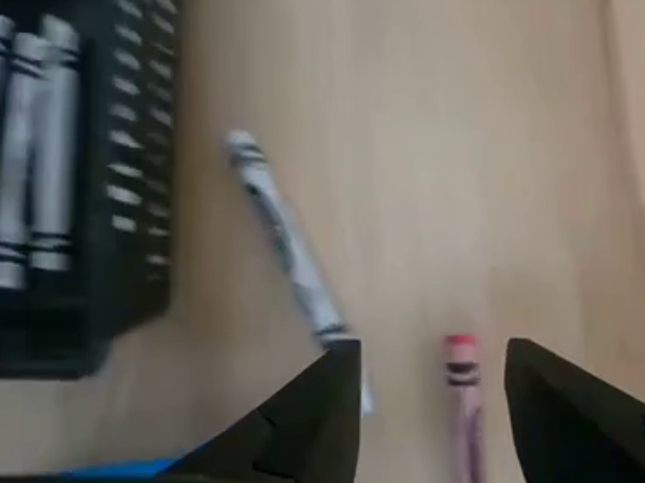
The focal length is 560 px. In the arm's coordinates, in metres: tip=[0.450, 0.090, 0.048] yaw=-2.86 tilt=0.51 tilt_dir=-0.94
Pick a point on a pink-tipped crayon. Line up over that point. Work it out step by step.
Pink-tipped crayon: pixel (465, 372)
Spot straight below the gripper: (456, 350)
Gap right in the image ≈ 0.002 m
Gap up in the image ≈ -0.006 m
Image right, in the arm's axes = (cos(yaw), sin(yaw)) = (cos(-2.86), sin(-2.86)) = (-0.961, -0.278)
Image up, in the arm's axes = (-sin(yaw), cos(yaw)) = (0.278, -0.961)
Move = gap right × image right + gap up × image up = 0.002 × (-0.961, -0.278) + (-0.006) × (0.278, -0.961) = (-0.004, 0.005) m
Goal = tip + move = (0.450, 0.090) + (-0.004, 0.005) = (0.446, 0.095) m
Distance to move = √((-0.004)² + 0.005²) = 0.006 m
Lined up before the move (within 0.02 m)? 0.006 < 0.02, so yes
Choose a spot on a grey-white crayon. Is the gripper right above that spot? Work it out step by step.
Grey-white crayon: pixel (246, 155)
Spot straight below the gripper: (456, 350)
Gap right in the image ≈ -0.062 m
Gap up in the image ≈ 0.059 m
Image right, in the arm's axes = (cos(yaw), sin(yaw)) = (cos(-2.86), sin(-2.86)) = (-0.961, -0.278)
Image up, in the arm's axes = (-sin(yaw), cos(yaw)) = (0.278, -0.961)
Move = gap right × image right + gap up × image up = -0.062 × (-0.961, -0.278) + 0.059 × (0.278, -0.961) = (0.076, -0.039) m
Goal = tip + move = (0.450, 0.090) + (0.076, -0.039) = (0.526, 0.051) m
Distance to move = √(0.076² + (-0.039)²) = 0.085 m
Lined up (within 0.02 m)? 0.085 ≥ 0.02, so no
